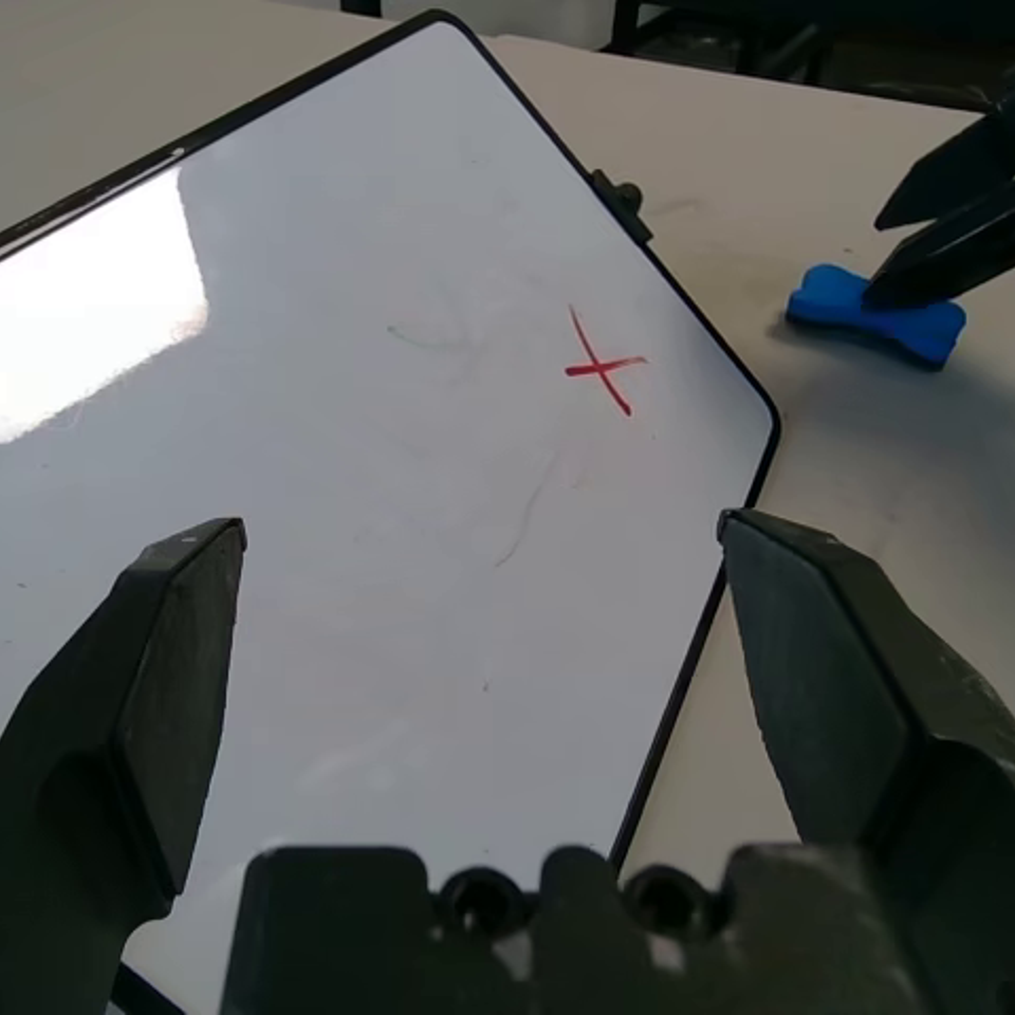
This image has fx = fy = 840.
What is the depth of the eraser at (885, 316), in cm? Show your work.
True span ~ 6.9 cm
Edge pixels: (797, 287), (955, 340)
Span in the image = sqrt((955 - 797)**2 + (340 - 287)**2) = 167 px
Distance from the camera = focal length * true span / span in the image = 840 * 6.9 / 167 = 34.7 cm
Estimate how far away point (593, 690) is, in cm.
23.1
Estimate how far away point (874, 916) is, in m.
0.062
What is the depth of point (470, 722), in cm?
20.7
